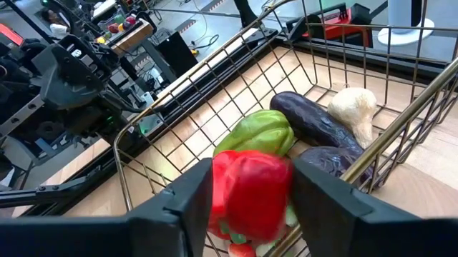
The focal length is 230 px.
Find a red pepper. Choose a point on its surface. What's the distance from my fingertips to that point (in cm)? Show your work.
Where the fingertips would meet: pixel (251, 168), depth ≈ 10.9 cm
Red pepper: pixel (252, 173), depth ≈ 9.4 cm
Forward = object depth - fingertip depth = 9.4 - 10.9 = -1.5 cm
Right of the fingertips ≈ -0.1 cm
Down from the fingertips ≈ 0.0 cm
Distance = √(forward² + right² + down²) = √((-1.5)² + (-0.1)² + 0.0²) = 1.5 cm
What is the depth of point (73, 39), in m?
0.24
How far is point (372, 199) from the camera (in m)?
0.07
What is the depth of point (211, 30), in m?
3.52
